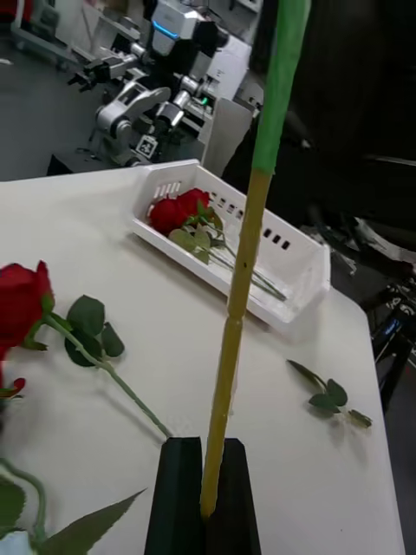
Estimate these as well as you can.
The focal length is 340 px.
### Between the spot at pixel (129, 147) and the red flower at (17, 299), what's the distance?
The spot at pixel (129, 147) and the red flower at (17, 299) sit about 199.2 centimeters from each other.

### How far is the spot at pixel (195, 251) from where the picture was taken?
Measured from the camera, the spot at pixel (195, 251) is 62.9 centimeters away.

### Identify the one closer to the camera: the red flower at (17, 299) or the spot at pixel (75, 67).
When the red flower at (17, 299) and the spot at pixel (75, 67) are compared by distance to the camera, the closer is the red flower at (17, 299).

### Tell me how far into the scene the spot at pixel (239, 421) sits, measured from the camera.
The camera is separated from the spot at pixel (239, 421) by 40.0 centimeters.

### The spot at pixel (123, 492) nearer to the lens than the spot at pixel (135, 152)? Return a boolean.
True

